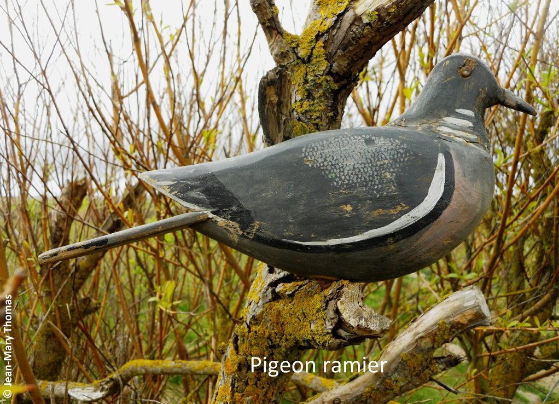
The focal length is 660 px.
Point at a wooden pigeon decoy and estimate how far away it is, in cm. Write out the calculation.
Position in the image: (355, 188)
Endpoints: (46, 258), (533, 114)
Apparent span = sqrt((533 - 46)^2 + (258 - 114)^2) = 508 px
Actual span ≈ 40.0 cm
Depth = focal length * actual span / apparent span = 660 * 40.0 / 508 = 52.0 cm
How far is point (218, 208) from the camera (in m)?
0.52
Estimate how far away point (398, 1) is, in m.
0.55
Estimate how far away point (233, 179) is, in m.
0.53
